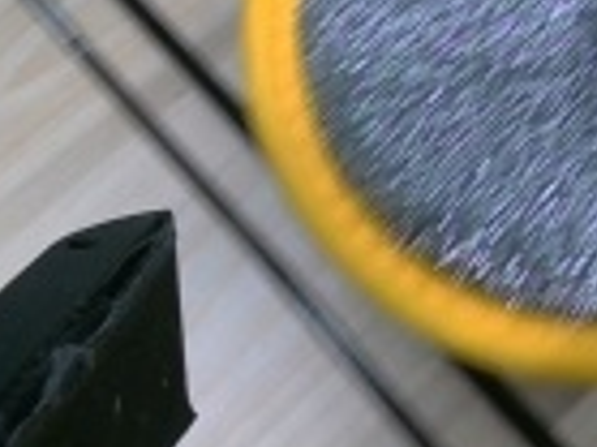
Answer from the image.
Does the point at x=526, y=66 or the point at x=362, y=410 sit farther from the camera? point at x=362, y=410
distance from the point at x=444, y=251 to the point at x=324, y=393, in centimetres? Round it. 7
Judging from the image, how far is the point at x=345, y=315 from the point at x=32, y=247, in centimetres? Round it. 8
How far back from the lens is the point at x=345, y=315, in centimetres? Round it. 21
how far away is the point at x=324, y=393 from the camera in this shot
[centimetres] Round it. 20
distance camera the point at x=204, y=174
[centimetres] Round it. 22
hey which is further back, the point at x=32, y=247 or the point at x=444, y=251 point at x=32, y=247
